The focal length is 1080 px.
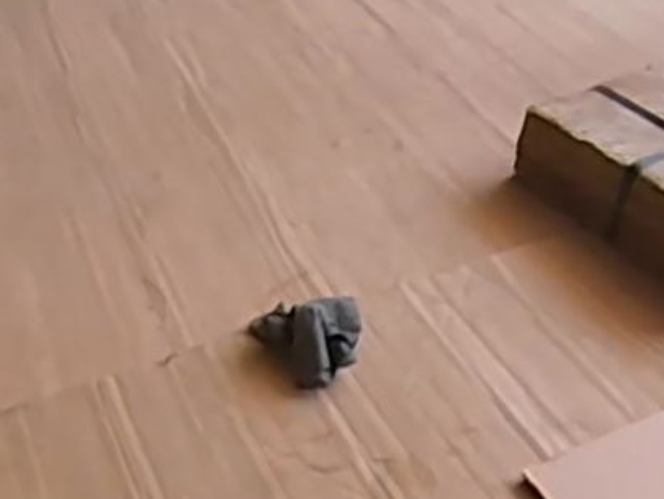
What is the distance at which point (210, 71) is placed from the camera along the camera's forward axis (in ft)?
4.988

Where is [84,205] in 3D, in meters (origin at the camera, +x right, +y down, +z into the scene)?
(-0.282, -0.051, 1.250)

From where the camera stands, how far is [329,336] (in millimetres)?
1023

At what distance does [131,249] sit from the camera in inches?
46.99

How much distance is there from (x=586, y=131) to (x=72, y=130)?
2.100 feet

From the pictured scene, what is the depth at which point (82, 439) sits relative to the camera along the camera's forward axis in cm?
98.5

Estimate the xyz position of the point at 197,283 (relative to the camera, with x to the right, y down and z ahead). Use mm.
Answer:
(-141, 35, 1145)

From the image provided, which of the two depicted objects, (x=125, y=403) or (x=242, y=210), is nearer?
(x=125, y=403)

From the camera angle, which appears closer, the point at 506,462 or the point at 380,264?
the point at 506,462

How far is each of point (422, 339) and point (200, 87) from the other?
1.913 ft

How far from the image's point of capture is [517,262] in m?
1.153

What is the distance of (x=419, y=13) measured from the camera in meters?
1.627

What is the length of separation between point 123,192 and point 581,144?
1.739 feet

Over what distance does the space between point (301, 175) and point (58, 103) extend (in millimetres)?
363

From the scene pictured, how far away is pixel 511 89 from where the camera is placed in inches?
56.68

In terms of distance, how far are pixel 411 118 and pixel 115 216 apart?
1.335 feet

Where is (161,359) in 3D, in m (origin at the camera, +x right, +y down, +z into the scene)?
(-0.164, 0.105, 1.060)

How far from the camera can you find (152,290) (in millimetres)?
1140

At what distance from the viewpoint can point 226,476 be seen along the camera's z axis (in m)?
0.933

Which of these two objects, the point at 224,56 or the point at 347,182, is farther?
the point at 224,56

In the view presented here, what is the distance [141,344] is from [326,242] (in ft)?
0.762

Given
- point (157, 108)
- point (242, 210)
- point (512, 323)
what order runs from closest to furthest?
point (512, 323), point (242, 210), point (157, 108)

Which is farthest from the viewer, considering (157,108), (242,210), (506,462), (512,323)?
(157,108)
